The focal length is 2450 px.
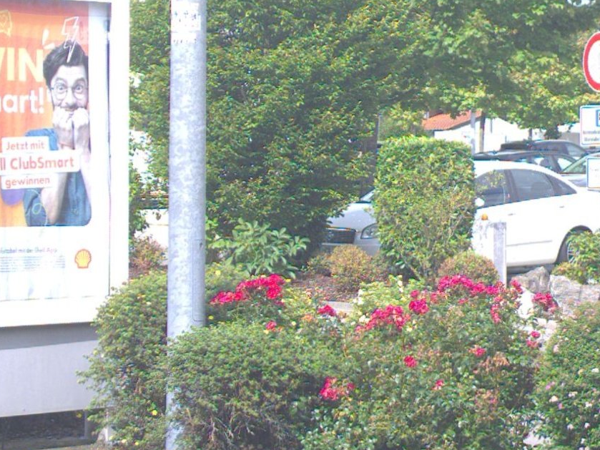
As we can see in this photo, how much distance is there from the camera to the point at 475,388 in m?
11.0

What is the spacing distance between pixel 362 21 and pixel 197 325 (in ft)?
49.2

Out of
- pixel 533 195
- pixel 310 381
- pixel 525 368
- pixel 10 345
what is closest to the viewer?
pixel 525 368

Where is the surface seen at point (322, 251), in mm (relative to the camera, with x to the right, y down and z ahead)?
(250, 298, 27742)

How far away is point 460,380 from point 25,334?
3.37 metres

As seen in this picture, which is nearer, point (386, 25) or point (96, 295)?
point (96, 295)

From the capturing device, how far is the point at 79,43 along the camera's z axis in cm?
1369

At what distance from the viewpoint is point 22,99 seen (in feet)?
44.0

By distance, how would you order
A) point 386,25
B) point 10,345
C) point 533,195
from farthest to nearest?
point 533,195, point 386,25, point 10,345

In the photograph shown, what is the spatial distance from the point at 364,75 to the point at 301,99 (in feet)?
2.47

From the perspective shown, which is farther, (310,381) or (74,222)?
(74,222)

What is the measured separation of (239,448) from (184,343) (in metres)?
1.23

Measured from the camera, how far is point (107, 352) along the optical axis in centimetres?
1389

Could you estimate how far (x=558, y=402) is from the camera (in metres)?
10.7

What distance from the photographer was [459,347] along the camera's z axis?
11.2 m

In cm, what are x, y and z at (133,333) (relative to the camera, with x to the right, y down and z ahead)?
(-86, 56, 1274)

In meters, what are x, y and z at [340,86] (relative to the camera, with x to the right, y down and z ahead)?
(0.43, -1.48, 26.45)

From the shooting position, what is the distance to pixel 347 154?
26.7 metres

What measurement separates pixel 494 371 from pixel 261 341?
136 cm

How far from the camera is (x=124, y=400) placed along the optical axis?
13678mm

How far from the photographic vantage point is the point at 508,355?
10905 mm

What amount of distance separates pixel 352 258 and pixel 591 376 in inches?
626
